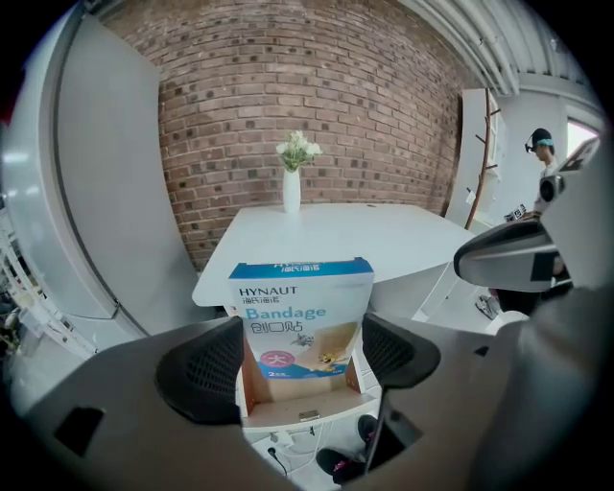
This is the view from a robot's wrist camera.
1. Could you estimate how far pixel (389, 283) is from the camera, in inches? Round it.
Close to 34 inches.
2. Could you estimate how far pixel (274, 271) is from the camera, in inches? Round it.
Close to 3 inches.
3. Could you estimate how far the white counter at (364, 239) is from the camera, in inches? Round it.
Close to 17 inches.
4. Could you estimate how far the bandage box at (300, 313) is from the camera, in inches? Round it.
Close to 3 inches.
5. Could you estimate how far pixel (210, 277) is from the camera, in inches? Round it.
Close to 11 inches.
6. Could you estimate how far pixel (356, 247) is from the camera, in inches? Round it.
Close to 16 inches.
